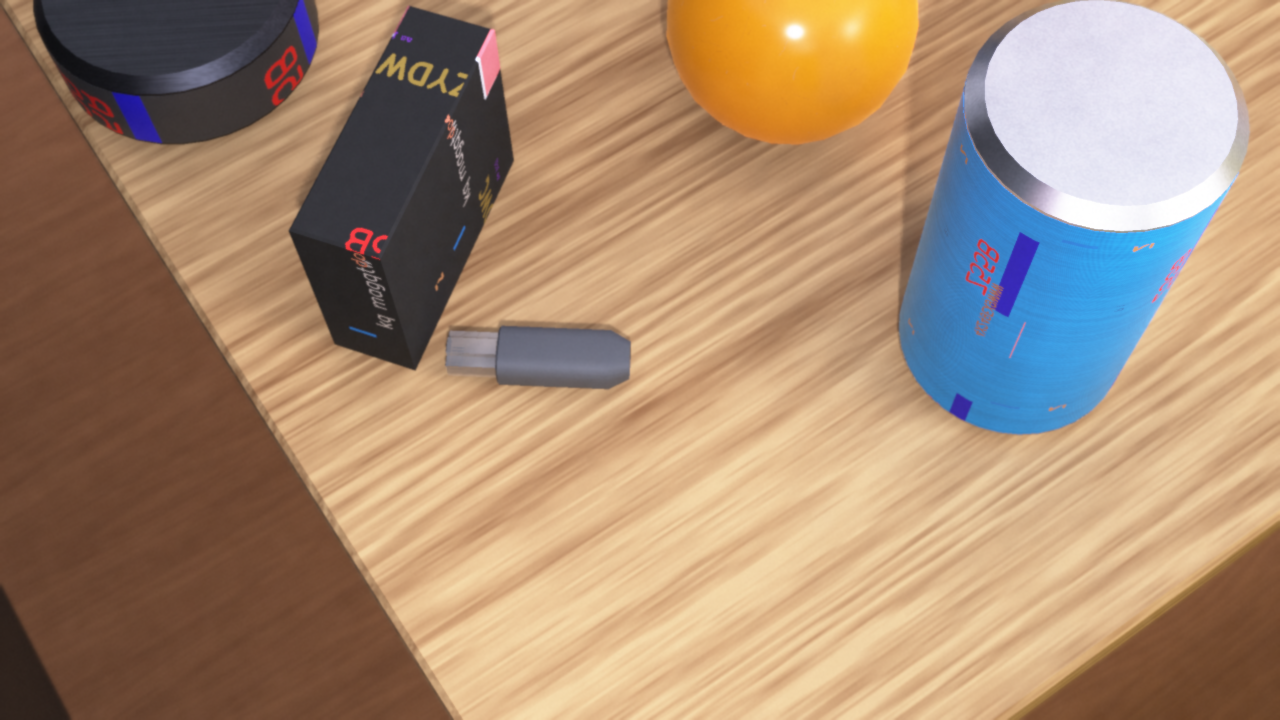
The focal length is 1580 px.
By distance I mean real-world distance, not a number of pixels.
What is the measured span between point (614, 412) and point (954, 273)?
0.372 ft

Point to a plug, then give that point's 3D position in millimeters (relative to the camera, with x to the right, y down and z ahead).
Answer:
(541,356), at (-29, -1, 459)

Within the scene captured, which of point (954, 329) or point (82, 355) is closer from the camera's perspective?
point (954, 329)

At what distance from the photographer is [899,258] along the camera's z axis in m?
0.49

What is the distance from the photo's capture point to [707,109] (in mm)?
484

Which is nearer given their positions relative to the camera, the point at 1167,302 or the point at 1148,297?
the point at 1148,297

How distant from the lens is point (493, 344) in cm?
46.2

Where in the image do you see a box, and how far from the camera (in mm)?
(407, 187), 421 mm

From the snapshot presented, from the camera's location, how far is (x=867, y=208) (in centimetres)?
49.6

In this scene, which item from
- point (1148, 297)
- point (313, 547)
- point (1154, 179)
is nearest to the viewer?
point (1154, 179)

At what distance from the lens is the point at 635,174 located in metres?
0.50

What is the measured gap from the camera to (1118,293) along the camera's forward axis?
38.1 cm

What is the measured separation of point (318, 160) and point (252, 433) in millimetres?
925

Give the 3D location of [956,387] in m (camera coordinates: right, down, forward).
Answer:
(0.089, 0.008, 0.445)

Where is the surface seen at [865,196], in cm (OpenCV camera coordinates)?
(7.1, -5.2, 49.8)

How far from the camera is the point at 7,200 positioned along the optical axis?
4.928 ft

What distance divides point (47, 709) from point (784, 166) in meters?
0.93

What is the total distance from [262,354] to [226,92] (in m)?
0.08

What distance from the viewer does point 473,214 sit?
18.89 inches
